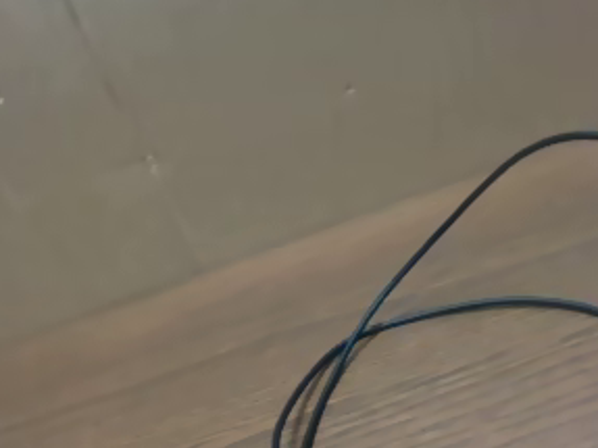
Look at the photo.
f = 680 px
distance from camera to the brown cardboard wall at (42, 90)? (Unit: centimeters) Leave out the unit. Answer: 60.4
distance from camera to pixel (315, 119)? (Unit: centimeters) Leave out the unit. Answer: 60.3
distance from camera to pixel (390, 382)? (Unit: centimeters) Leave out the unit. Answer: 41.1
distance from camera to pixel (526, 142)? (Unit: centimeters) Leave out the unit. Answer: 60.3
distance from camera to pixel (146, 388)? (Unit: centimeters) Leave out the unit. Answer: 53.3
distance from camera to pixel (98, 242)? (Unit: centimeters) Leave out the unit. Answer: 66.4
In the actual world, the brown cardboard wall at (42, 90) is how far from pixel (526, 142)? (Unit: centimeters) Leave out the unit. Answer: 43.2
